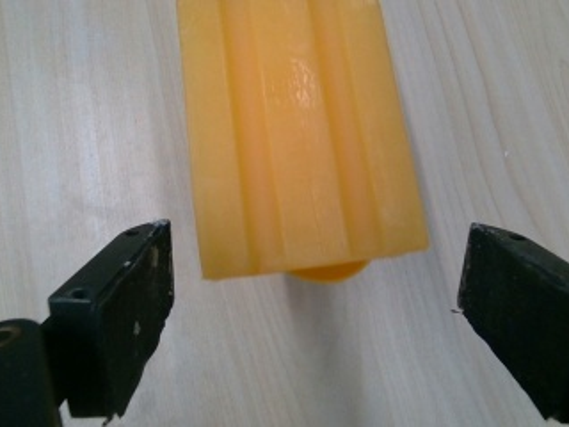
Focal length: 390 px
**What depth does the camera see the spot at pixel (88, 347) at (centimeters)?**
6.3 centimeters.

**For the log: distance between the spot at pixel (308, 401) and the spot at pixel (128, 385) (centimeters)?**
14.1 centimeters.

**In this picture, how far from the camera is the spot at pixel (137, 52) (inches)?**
8.6 inches.

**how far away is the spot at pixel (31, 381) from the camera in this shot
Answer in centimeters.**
5.1 centimeters.

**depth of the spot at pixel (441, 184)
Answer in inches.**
8.4 inches.

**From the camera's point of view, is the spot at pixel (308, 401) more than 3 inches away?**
Yes.

